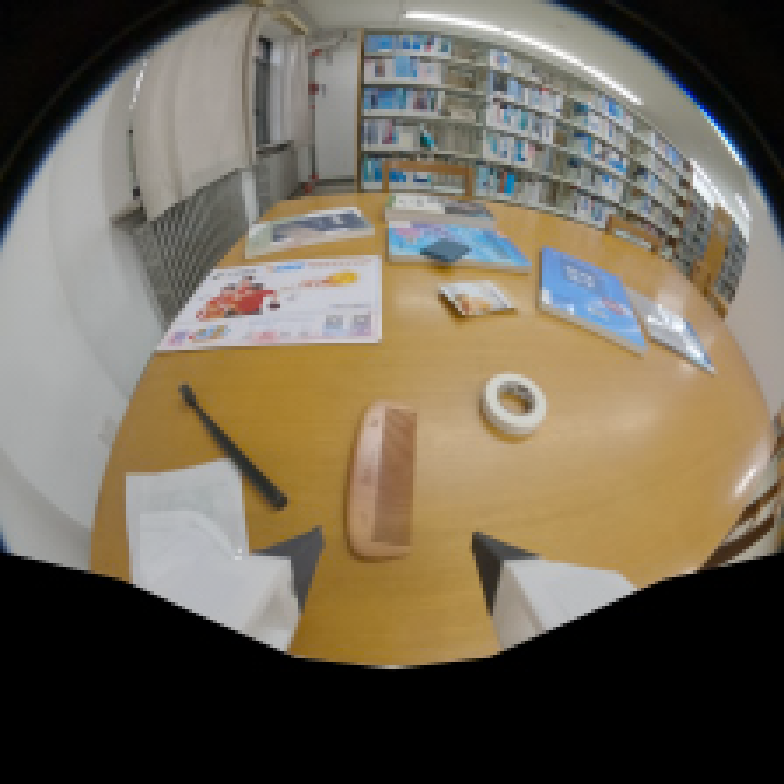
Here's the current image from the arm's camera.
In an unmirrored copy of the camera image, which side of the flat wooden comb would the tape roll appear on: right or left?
right

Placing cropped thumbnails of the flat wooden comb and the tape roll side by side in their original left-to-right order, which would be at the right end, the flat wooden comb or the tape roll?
the tape roll

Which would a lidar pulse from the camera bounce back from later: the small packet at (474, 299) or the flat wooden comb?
the small packet

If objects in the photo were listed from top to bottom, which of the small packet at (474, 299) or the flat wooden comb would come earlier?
the small packet

